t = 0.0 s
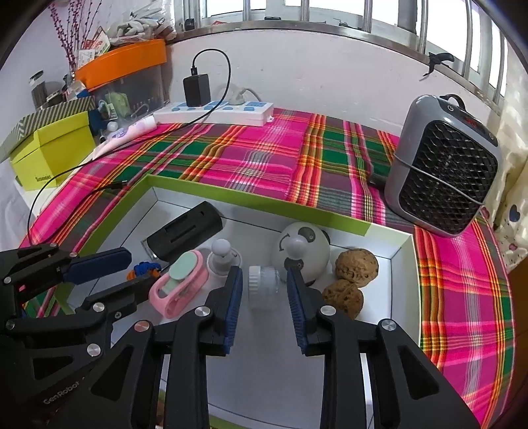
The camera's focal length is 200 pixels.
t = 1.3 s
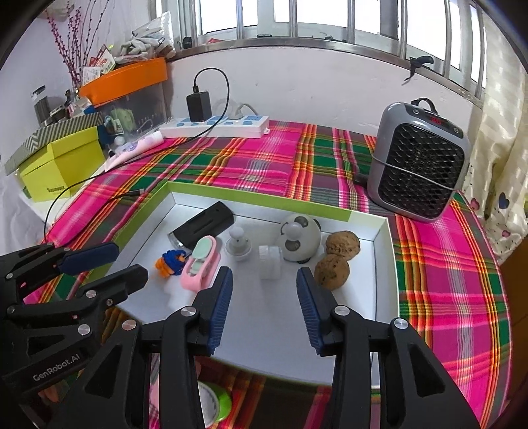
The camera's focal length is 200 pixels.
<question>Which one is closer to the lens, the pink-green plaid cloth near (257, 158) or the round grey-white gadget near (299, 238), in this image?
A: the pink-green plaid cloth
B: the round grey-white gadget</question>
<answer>B</answer>
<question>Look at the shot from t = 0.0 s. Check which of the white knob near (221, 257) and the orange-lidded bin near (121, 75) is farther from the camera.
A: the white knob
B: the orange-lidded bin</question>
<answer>B</answer>
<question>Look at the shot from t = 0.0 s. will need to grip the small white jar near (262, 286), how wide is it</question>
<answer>2.0 centimeters</answer>
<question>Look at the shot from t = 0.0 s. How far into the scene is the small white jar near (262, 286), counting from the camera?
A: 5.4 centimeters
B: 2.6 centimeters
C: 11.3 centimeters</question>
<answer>C</answer>
